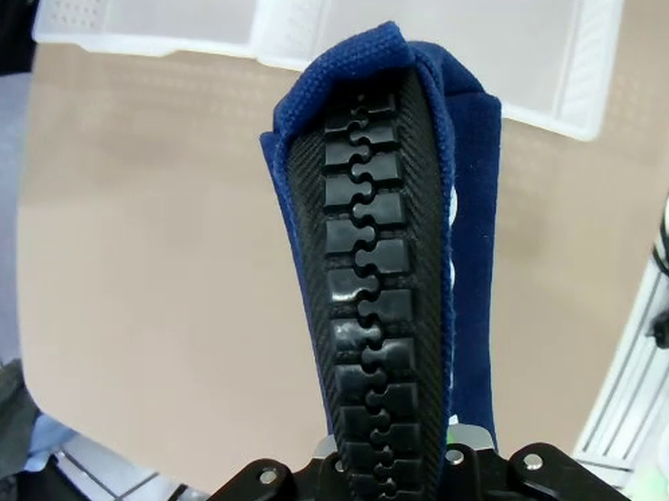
closest to lens, the pouch near (386, 247) or the spot at pixel (270, 395) = pouch near (386, 247)
the spot at pixel (111, 168) z distance from camera (millimetres) = 416
depth of the spot at pixel (154, 488) (millimetres) = 1699
